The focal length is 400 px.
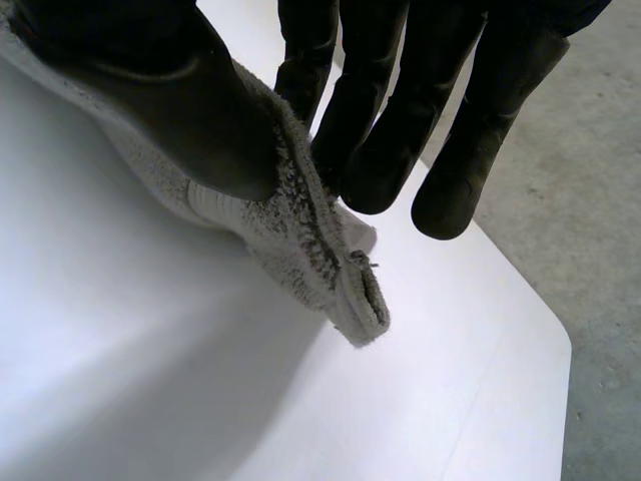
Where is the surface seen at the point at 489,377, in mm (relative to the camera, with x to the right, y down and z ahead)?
(195, 159, 444)

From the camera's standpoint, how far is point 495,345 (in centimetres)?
49.5

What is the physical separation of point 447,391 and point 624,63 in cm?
51.9

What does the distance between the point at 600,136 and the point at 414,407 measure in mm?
508

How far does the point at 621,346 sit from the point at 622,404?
0.109 meters

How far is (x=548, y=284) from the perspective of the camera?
2.221 ft

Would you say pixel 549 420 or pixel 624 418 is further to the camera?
pixel 624 418

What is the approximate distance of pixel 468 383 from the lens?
41.3cm

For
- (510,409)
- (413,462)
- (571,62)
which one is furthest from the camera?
(571,62)

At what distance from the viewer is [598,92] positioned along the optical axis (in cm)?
56.7

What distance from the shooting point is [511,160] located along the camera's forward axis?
0.656 meters

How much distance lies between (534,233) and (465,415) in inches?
16.06

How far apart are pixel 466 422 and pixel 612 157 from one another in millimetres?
466

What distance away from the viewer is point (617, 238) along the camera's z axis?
60.4 cm

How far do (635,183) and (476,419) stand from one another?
44.5cm

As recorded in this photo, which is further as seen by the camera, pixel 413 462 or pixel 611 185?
pixel 611 185

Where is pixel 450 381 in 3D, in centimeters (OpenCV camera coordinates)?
(13.3, 14.4, 39.4)

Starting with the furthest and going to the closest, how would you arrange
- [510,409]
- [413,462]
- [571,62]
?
1. [571,62]
2. [510,409]
3. [413,462]

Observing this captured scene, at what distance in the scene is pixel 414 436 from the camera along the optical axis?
32.4 centimetres

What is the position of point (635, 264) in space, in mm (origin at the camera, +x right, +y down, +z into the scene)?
(489, 41, 600)

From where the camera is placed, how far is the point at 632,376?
645 millimetres

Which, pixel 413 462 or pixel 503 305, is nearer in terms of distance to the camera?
pixel 413 462

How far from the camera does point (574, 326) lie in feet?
2.204
